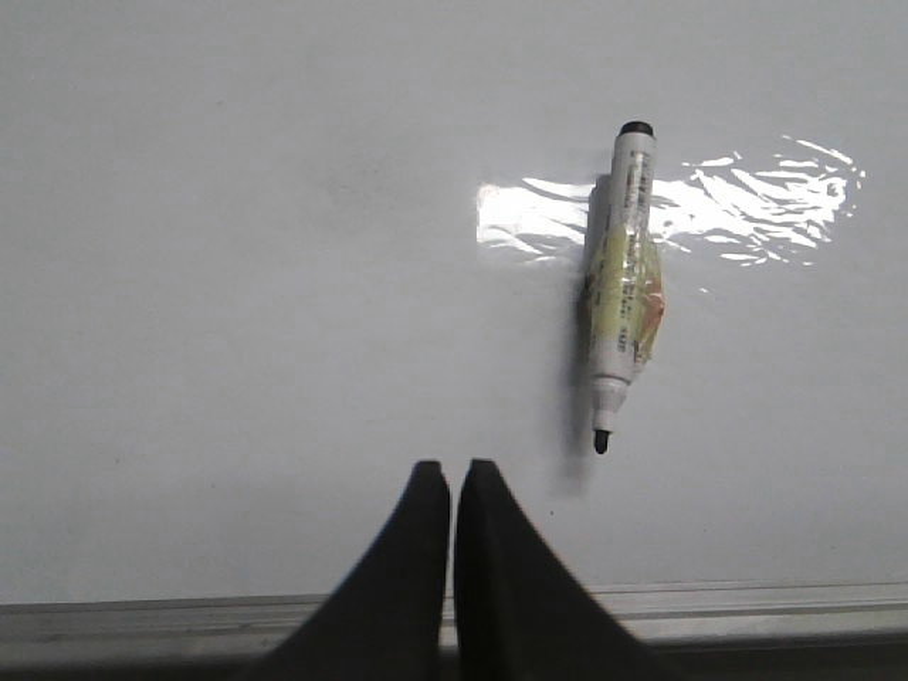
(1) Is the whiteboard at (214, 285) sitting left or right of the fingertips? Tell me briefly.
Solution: Left, that's it.
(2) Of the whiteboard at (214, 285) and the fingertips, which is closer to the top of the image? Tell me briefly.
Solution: The whiteboard at (214, 285) is closer to the top edge than the fingertips.
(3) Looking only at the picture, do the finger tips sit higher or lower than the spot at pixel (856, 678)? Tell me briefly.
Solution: The finger tips are higher in the picture.
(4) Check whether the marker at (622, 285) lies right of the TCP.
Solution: Yes.
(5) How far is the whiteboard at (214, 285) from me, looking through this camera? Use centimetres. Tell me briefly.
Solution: Depth: 26.6 centimetres.
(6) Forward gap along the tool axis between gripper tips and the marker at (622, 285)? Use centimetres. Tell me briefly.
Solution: 13.6 centimetres in the pointing direction.
